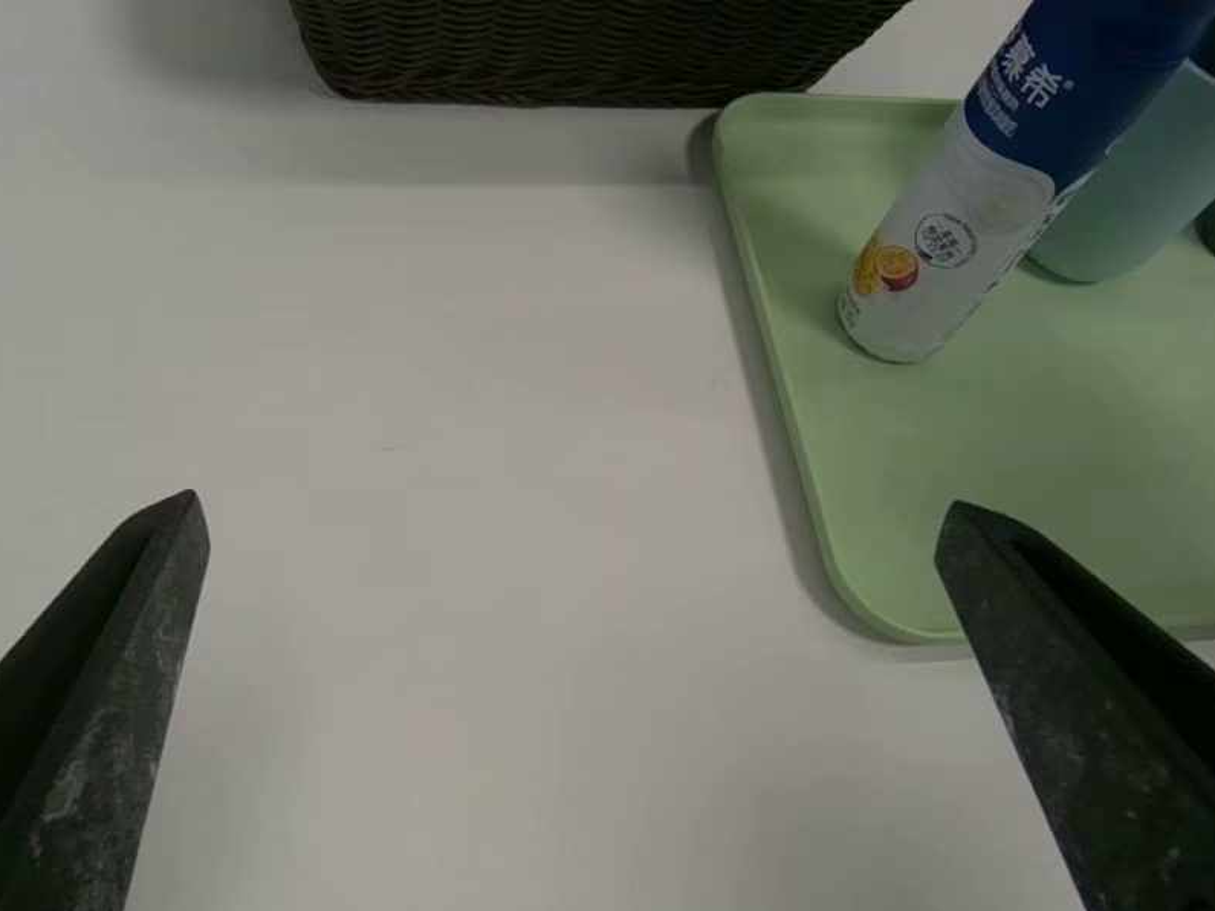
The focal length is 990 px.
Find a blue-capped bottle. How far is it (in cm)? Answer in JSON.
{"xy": [1091, 51], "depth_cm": 28.1}
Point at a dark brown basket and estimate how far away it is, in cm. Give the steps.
Position in the image: (466, 51)
Endpoints: (309, 53), (845, 53)
Apparent span = 845 − 309 = 536 px
Real span ≈ 23.2 cm
Depth = focal length × real span / apparent span = 990 × 23.2 / 536 = 42.9 cm
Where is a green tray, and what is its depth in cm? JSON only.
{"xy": [1200, 414], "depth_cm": 41.5}
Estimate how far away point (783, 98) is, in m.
0.449
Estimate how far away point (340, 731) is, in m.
0.311
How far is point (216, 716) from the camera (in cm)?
30.8
